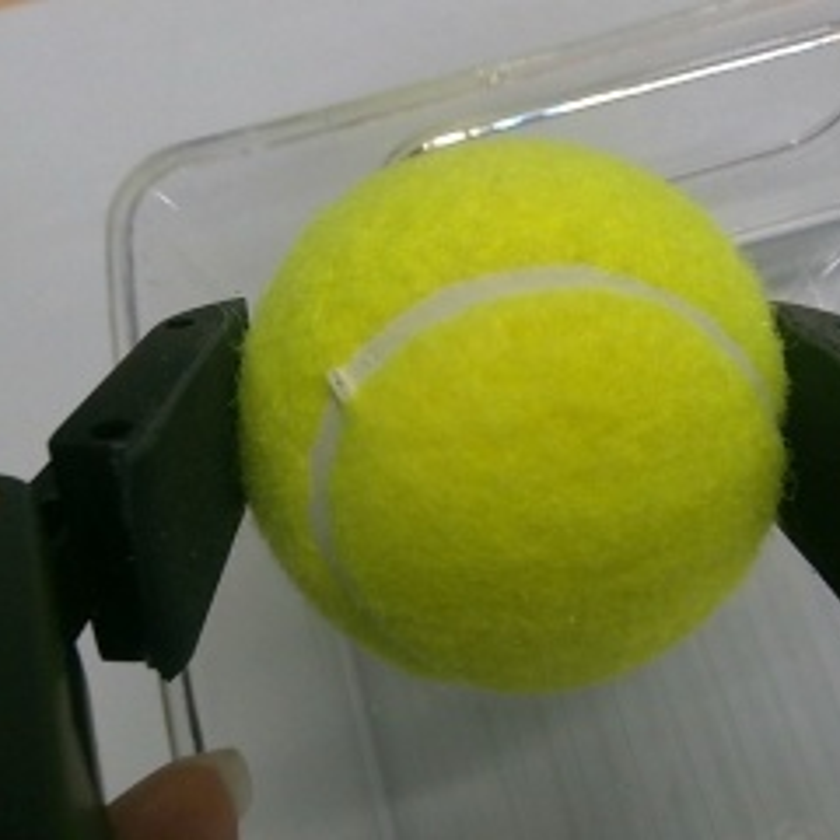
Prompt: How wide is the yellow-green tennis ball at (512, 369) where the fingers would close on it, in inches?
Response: 2.6in

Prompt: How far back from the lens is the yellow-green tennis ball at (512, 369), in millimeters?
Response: Close to 78mm.

